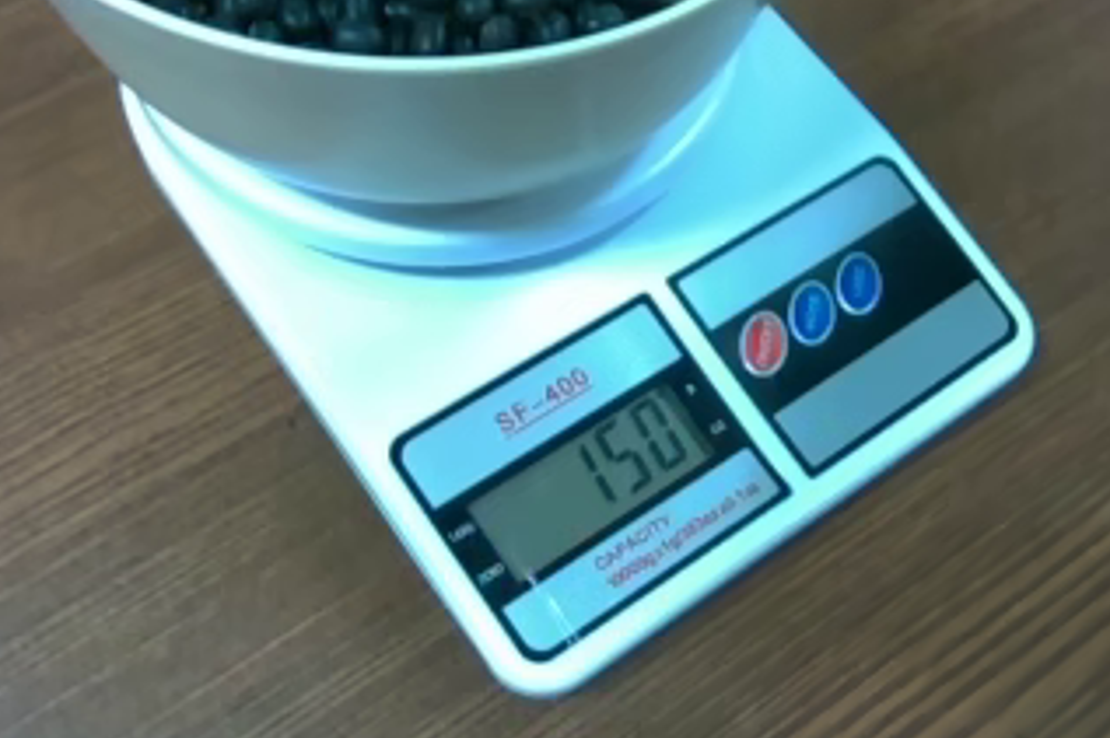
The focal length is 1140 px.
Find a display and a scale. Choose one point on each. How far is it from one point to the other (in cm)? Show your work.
Display: pixel (618, 466), depth ≈ 24.2 cm
Scale: pixel (625, 362), depth ≈ 24.9 cm
Difference across the image ≈ 2.3 cm
Depth difference = 24.9 − 24.2 = 0.7 cm
Distance = √(difference across the image² + depth difference²) = √(2.3² + 0.7²) = 2.4 cm
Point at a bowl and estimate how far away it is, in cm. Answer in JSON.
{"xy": [484, 127], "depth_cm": 18.8}
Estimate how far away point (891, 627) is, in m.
0.258
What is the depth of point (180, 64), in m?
0.176
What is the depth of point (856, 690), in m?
0.252
